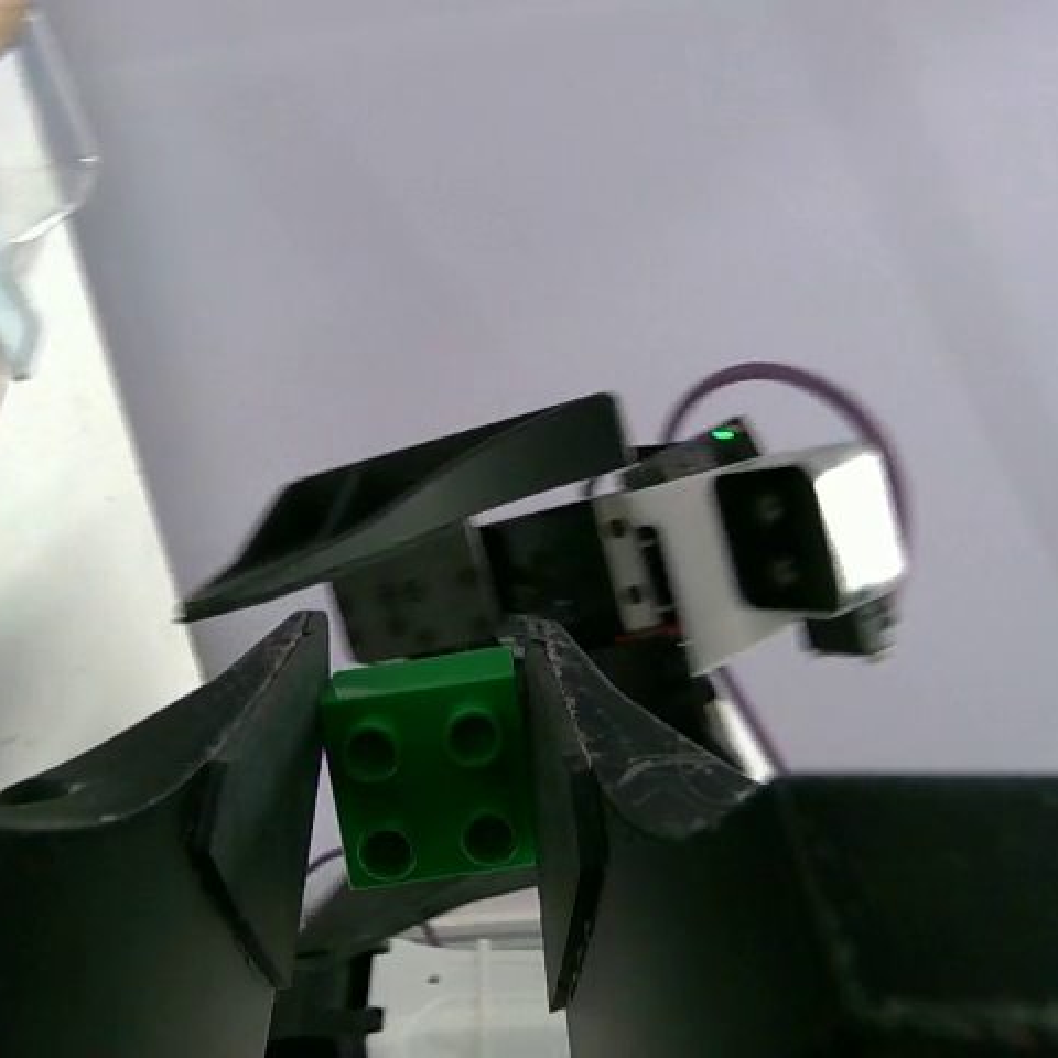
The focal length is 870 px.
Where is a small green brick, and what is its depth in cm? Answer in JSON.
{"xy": [426, 739], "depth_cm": 13.0}
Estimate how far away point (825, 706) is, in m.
0.706
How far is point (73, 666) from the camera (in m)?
0.498
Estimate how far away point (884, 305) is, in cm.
59.1
